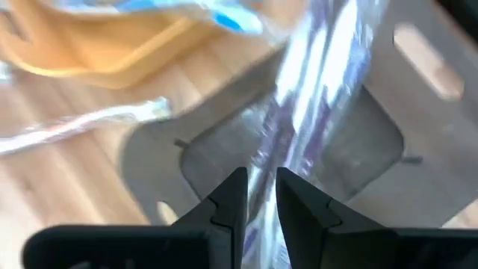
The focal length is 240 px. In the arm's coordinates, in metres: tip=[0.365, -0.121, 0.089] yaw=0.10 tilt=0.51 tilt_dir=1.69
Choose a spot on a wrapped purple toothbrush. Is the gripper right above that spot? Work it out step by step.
Wrapped purple toothbrush: pixel (314, 97)
Where the gripper would land: (255, 174)
Error right in the picture ≈ 0.037 m
Error up in the picture ≈ 0.049 m
Picture right, in the arm's axes = (cos(yaw), sin(yaw)) = (cos(0.10), sin(0.10)) = (0.995, 0.100)
Picture up, in the arm's axes = (-sin(yaw), cos(yaw)) = (-0.100, 0.995)
Move = error right · picture right + error up · picture up = 0.037 · (0.995, 0.100) + 0.049 · (-0.100, 0.995) = (0.032, 0.052) m
Target = tip + move = (0.365, -0.121) + (0.032, 0.052) = (0.397, -0.069) m
Length of the move = √(0.032² + 0.052²) = 0.061 m
Lined up (within 0.02 m)? 0.061 ≥ 0.02, so no
